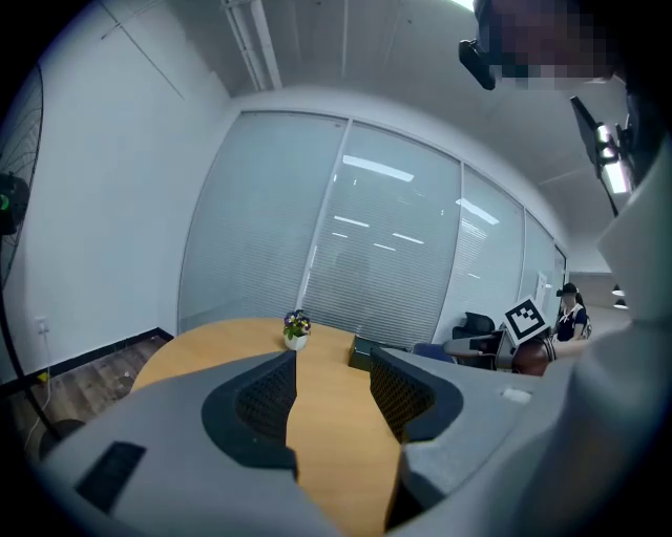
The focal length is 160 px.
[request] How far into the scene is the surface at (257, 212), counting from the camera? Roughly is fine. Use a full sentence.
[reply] The surface at (257, 212) is at a depth of 109 cm.
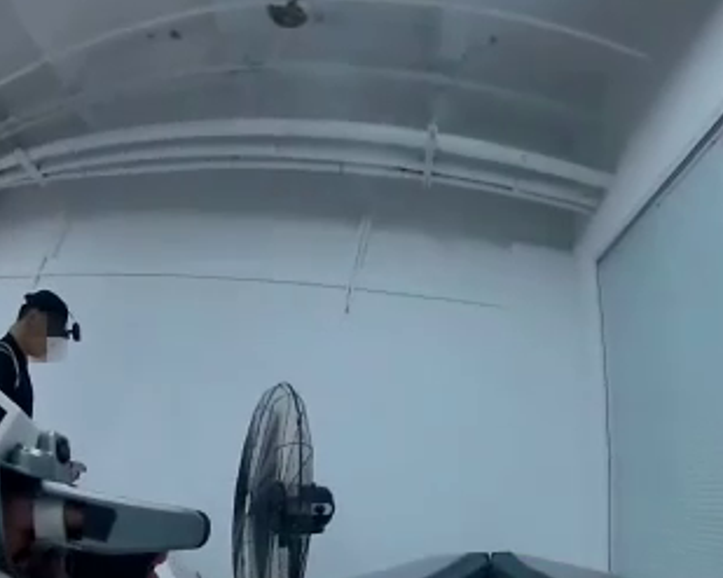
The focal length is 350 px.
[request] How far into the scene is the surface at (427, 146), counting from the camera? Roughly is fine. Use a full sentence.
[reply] The surface at (427, 146) is at a depth of 188 cm.
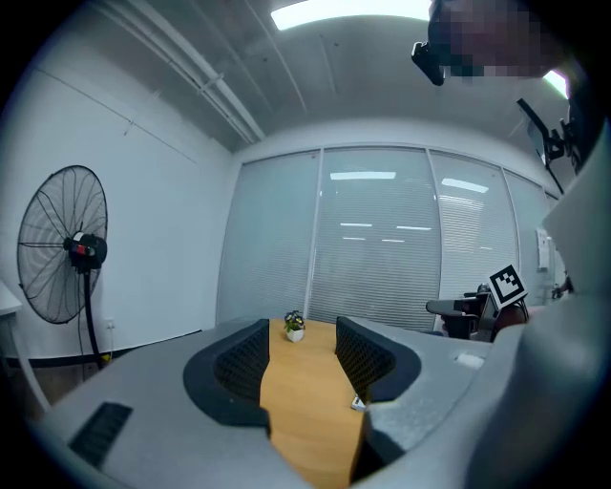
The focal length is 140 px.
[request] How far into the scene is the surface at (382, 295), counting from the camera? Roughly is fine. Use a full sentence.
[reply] The surface at (382, 295) is at a depth of 105 cm.
